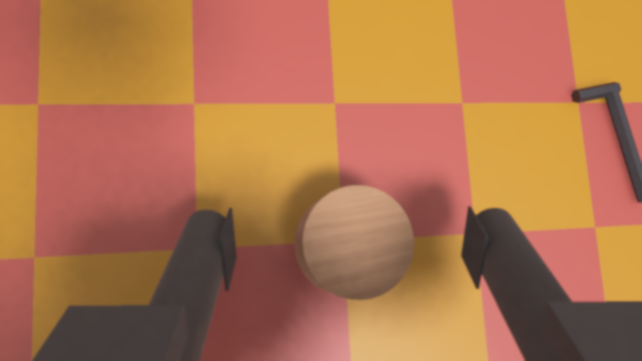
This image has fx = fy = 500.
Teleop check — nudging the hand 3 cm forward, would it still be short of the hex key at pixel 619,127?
Yes.

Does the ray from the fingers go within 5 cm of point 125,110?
No.

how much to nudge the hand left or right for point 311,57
Looks like 1.2 cm left.

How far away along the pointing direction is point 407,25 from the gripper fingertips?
Point 407,25: 6.7 cm.

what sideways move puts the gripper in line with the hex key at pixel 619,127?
11.0 cm right or so.

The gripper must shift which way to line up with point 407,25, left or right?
Should be right.

